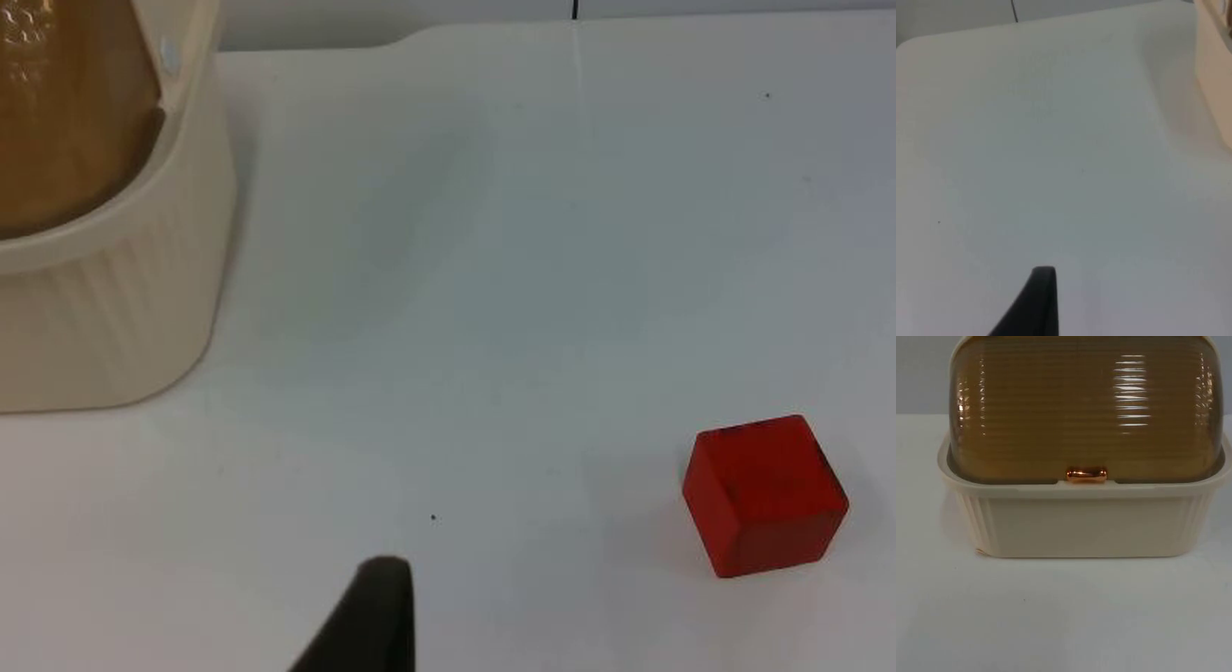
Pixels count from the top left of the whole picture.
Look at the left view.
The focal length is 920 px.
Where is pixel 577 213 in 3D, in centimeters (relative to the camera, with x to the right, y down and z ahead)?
(8.1, -7.7, 57.7)

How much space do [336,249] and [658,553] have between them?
0.882 ft

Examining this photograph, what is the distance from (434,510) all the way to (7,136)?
23.8cm

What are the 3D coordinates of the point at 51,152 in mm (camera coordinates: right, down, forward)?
(-159, -73, 377)

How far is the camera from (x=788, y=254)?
543mm

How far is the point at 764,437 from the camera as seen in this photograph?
38.7 centimetres

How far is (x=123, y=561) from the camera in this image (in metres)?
0.418

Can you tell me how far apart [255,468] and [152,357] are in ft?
0.255

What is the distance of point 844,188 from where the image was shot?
0.583 m

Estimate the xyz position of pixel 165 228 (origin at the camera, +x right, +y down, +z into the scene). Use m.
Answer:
(-0.129, -0.049, 0.426)

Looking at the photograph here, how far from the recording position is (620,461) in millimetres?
445

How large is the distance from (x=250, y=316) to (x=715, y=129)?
0.336 m

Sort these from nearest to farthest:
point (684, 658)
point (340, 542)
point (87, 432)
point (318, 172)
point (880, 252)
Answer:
1. point (684, 658)
2. point (340, 542)
3. point (87, 432)
4. point (880, 252)
5. point (318, 172)

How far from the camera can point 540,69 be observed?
0.692m

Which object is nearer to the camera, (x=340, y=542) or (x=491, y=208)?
(x=340, y=542)

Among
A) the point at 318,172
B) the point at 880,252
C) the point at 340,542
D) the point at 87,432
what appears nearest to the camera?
the point at 340,542

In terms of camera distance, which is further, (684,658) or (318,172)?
(318,172)

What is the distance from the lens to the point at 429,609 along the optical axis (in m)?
0.395

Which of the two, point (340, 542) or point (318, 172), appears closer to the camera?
point (340, 542)

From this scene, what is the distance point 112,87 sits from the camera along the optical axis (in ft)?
1.325

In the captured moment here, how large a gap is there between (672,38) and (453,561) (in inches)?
18.74

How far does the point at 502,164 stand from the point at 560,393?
0.201 meters

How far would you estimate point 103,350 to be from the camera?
445 millimetres
